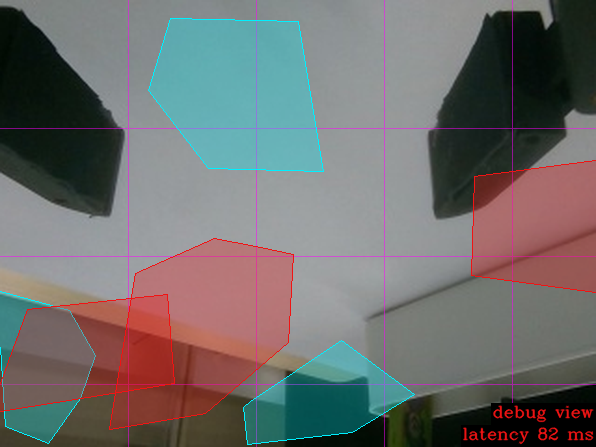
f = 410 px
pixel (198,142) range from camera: 24 cm
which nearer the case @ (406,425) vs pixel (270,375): the case @ (406,425)
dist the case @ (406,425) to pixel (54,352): 232 cm
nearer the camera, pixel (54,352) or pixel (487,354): pixel (487,354)
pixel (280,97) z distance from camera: 22 cm
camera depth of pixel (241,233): 32 cm
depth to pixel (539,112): 6 cm
